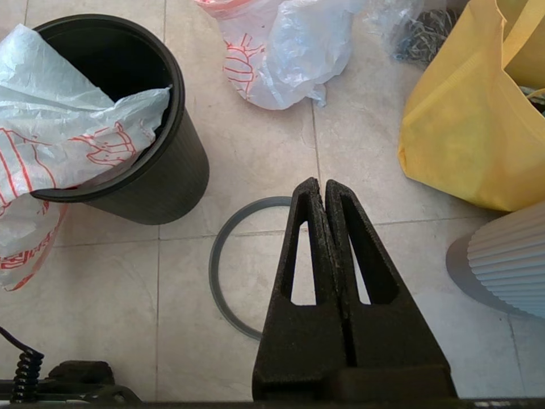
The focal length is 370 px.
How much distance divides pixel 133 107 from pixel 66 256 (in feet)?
1.040

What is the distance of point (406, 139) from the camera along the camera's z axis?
2.106 feet

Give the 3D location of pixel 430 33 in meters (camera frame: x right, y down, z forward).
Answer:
(0.297, -0.323, 0.667)

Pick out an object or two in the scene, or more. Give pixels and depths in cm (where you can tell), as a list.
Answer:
- ring (220, 267)
- bin (156, 171): 47.0 cm

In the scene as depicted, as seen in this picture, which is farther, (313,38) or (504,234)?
(313,38)

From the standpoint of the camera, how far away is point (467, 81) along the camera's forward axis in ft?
1.604

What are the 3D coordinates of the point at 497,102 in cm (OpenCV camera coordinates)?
(27.1, -12.3, 42.0)

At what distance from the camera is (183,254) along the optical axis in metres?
0.667

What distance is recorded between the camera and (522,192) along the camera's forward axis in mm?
476

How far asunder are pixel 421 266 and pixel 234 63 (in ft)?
1.605

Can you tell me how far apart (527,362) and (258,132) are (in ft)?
2.063

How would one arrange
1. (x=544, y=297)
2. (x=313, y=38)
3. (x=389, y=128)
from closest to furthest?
(x=544, y=297), (x=313, y=38), (x=389, y=128)

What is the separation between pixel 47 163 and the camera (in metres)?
0.456

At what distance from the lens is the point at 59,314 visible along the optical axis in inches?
25.60

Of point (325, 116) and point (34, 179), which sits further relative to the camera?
point (325, 116)

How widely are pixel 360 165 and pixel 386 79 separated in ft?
0.628

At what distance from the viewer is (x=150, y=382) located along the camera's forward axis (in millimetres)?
613

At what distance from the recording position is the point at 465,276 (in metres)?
0.575
